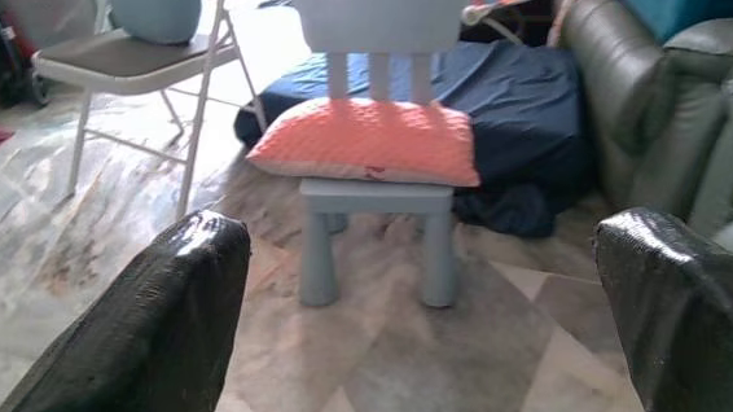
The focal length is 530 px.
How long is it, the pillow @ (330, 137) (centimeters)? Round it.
41
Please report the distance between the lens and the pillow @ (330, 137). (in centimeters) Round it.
101
